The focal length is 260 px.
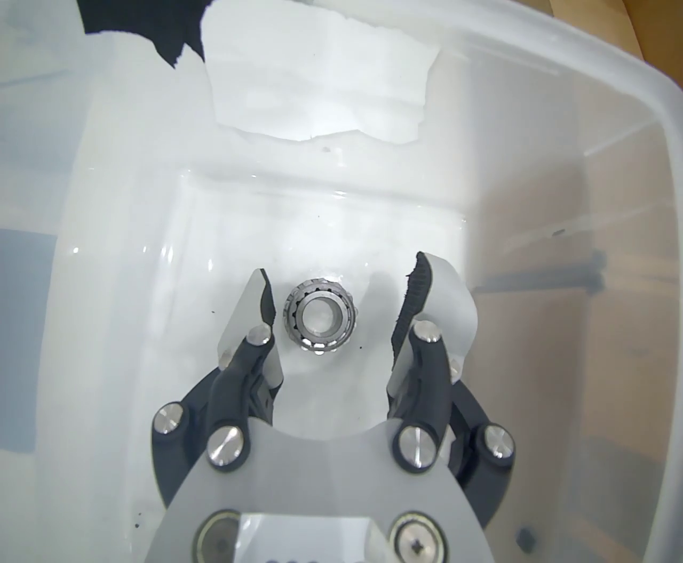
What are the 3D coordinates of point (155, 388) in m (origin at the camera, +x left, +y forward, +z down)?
(0.089, 0.124, 0.059)

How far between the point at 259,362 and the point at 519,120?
210mm

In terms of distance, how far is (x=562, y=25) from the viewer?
6.81 inches

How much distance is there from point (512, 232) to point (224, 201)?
0.15 m

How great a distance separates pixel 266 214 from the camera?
5.47 inches

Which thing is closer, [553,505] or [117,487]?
[553,505]

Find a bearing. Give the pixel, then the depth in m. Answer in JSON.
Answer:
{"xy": [320, 316], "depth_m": 0.128}

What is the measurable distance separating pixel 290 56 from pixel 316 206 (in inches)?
3.81

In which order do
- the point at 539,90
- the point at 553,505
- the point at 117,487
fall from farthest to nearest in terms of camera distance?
the point at 539,90
the point at 117,487
the point at 553,505

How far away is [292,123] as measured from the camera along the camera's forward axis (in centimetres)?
14.6

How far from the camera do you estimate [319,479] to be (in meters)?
0.05

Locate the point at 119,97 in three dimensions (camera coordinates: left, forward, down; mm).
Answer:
(117, 131, -95)

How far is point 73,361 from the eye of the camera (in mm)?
119

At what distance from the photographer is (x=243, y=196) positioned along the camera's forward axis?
138 mm

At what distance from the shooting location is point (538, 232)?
101 mm

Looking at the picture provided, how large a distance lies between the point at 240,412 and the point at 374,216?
0.378 feet

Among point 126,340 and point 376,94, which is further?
point 376,94

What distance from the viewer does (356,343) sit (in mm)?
137

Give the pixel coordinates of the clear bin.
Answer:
[613,257]
